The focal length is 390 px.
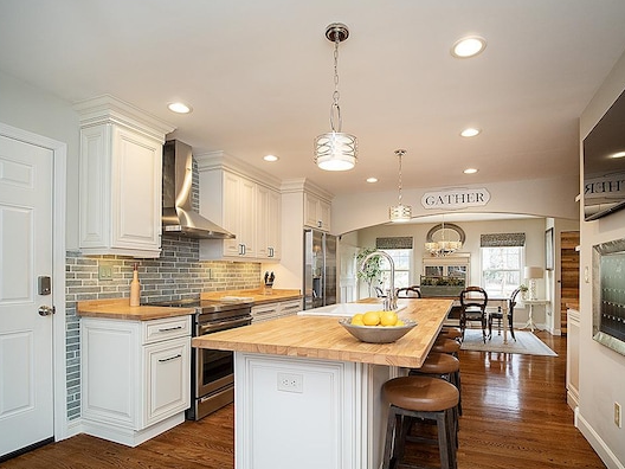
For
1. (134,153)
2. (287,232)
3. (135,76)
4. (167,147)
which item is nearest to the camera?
(135,76)

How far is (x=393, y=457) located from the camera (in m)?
2.05

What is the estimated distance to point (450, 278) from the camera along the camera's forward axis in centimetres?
842

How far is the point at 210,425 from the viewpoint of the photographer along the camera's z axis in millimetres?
3082

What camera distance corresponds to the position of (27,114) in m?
2.79

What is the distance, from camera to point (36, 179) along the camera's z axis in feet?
9.28

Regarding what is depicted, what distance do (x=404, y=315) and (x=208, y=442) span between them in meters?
1.67

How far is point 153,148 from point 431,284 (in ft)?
21.9

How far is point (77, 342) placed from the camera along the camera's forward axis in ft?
9.83

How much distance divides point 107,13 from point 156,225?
68.5 inches

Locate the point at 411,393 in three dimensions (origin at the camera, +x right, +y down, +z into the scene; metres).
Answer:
(0.47, 0.75, 1.80)

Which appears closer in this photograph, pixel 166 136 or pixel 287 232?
pixel 166 136

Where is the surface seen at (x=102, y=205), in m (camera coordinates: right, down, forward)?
(-1.56, -0.21, 2.99)

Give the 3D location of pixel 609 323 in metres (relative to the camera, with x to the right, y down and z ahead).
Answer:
(1.76, 0.53, 2.23)

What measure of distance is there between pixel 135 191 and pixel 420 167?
312 centimetres

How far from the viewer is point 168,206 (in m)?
3.64

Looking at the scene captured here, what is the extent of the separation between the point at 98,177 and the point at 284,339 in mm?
2174

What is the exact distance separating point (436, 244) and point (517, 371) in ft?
10.1

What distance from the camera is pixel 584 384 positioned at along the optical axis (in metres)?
2.79

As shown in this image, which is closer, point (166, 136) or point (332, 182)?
point (166, 136)

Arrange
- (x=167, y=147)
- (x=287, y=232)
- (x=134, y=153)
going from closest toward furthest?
(x=134, y=153), (x=167, y=147), (x=287, y=232)

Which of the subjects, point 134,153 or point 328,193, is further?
point 328,193

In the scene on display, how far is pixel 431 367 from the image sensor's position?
2385mm
